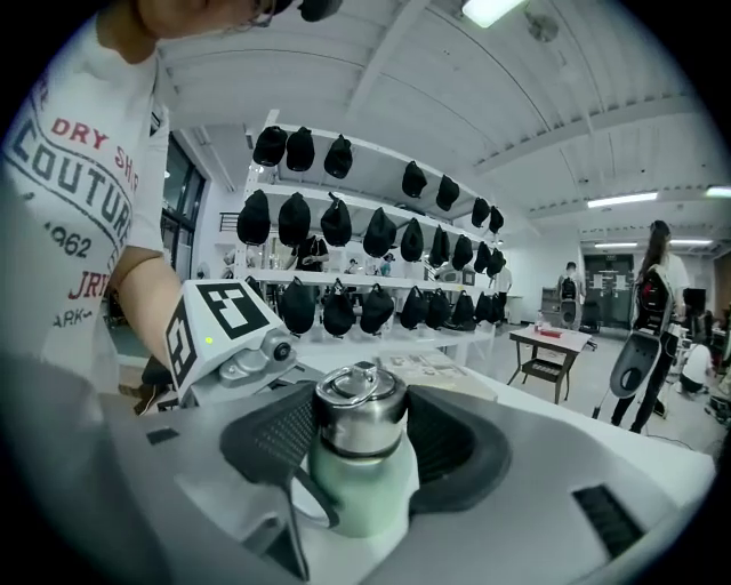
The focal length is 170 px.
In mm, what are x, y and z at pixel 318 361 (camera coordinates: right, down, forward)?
(-128, 171, 444)

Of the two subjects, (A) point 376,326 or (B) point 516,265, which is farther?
(B) point 516,265

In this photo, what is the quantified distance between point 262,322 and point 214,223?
7.403m

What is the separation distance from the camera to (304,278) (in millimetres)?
783

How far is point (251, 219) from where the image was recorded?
617mm

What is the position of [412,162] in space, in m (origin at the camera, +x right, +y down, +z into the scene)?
(0.309, -0.882, 0.930)

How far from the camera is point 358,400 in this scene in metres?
0.089

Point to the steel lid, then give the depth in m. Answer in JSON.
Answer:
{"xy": [359, 413], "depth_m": 0.085}

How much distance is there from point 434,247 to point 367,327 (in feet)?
2.192

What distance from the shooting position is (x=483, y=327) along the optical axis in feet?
4.781

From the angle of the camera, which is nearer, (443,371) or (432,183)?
(443,371)

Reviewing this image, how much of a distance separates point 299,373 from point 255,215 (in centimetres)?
74.6

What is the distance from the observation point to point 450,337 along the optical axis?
120.0 cm

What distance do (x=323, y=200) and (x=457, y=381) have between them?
90.3cm

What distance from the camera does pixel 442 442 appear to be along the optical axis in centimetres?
6.7

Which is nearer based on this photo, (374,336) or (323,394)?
(323,394)

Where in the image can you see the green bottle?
[359,497]

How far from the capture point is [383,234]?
0.820 m

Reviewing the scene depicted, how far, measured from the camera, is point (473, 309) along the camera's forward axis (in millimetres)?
1130
